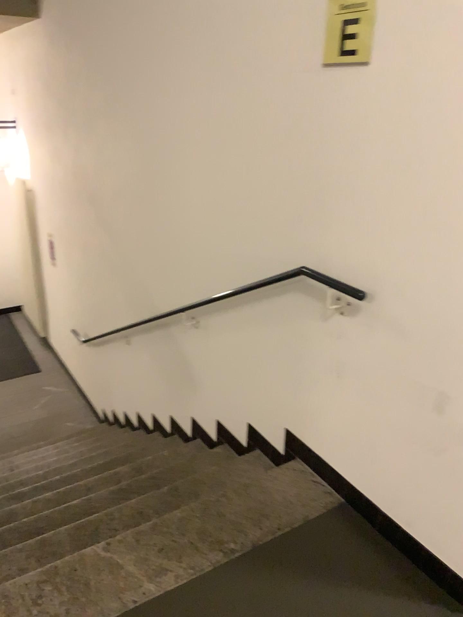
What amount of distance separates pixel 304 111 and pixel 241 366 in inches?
49.7

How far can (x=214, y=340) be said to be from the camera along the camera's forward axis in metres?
2.78

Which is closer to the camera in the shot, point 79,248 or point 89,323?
point 79,248

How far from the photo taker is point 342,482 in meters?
2.05

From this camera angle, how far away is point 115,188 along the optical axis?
3.69 metres

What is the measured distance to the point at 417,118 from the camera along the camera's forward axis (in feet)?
4.81

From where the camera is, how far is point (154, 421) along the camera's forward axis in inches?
146

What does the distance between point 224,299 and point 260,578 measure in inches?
48.7

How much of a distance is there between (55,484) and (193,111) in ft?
7.06

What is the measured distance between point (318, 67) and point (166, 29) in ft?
3.77

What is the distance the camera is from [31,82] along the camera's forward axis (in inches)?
182

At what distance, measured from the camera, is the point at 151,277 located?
3.39 m

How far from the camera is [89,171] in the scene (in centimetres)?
386

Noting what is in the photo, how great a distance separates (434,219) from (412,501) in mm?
947

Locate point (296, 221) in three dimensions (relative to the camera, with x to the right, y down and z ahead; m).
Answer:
(0.26, -0.32, 2.02)

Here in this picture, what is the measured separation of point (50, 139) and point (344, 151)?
3.52m

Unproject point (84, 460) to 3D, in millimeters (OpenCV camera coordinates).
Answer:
(-946, 1027, 3320)

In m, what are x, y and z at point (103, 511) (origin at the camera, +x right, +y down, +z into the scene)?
(-0.55, 0.90, 2.21)

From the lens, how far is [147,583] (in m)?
1.65

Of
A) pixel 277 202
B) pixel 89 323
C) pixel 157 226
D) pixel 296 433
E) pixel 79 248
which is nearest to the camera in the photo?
pixel 277 202

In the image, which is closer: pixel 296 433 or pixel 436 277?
pixel 436 277

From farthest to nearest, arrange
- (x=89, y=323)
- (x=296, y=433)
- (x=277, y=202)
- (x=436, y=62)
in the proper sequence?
(x=89, y=323)
(x=296, y=433)
(x=277, y=202)
(x=436, y=62)
